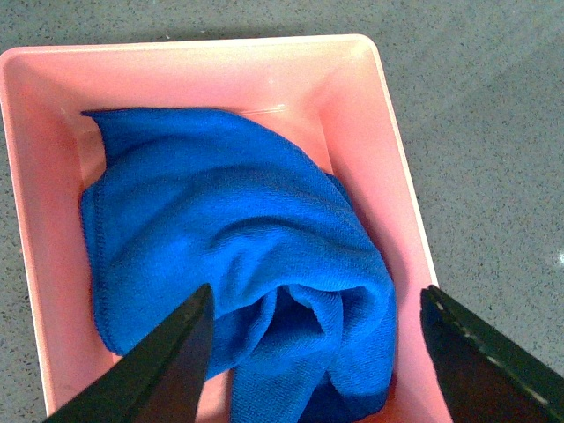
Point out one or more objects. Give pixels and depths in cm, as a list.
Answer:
- blue towel [229, 256]: 24.5 cm
- salmon-pink bin [204, 63]: 24.3 cm

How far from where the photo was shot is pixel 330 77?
299 millimetres

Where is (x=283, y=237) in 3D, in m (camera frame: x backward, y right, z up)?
(-0.242, 0.001, -0.015)

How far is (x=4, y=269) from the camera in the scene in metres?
0.260

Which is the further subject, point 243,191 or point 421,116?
point 421,116

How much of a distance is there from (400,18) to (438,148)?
157 millimetres

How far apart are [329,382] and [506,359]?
0.751 feet

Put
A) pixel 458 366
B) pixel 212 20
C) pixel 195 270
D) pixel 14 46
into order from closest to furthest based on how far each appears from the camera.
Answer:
pixel 458 366, pixel 195 270, pixel 14 46, pixel 212 20

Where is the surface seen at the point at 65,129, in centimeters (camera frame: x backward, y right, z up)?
(-26.7, -16.6, 6.7)

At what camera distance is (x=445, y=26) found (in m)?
0.414

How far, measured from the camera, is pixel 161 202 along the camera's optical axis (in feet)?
0.876

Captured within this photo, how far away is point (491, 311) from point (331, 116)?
26.2 centimetres

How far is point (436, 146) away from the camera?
15.00 inches

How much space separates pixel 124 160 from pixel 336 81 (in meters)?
0.187

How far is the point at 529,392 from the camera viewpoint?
61mm

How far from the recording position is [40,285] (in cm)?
18.3

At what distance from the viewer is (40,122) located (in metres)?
0.223

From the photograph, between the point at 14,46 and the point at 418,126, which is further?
the point at 418,126
